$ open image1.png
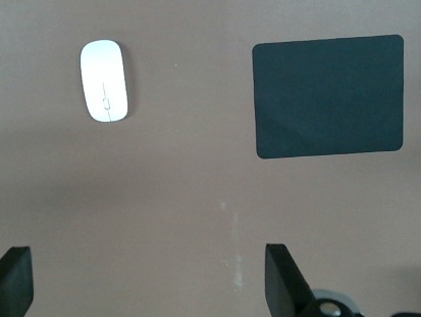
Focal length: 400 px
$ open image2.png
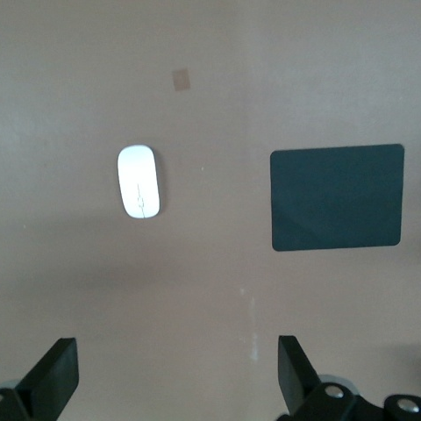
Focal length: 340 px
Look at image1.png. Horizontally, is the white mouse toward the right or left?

left

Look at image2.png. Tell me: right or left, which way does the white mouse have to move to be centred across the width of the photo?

right

